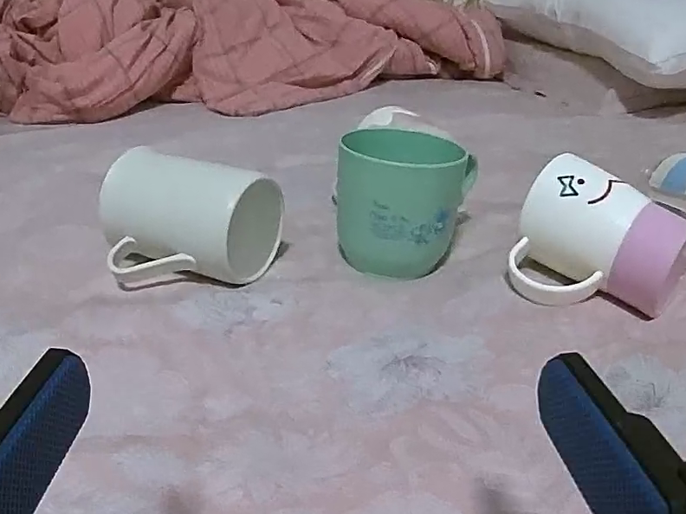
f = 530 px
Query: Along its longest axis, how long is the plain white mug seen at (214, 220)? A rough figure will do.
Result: Around 13 centimetres
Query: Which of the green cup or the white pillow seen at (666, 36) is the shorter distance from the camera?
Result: The green cup
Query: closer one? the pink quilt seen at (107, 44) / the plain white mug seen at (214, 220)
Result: The plain white mug
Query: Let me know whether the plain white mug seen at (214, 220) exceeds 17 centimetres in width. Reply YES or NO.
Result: NO
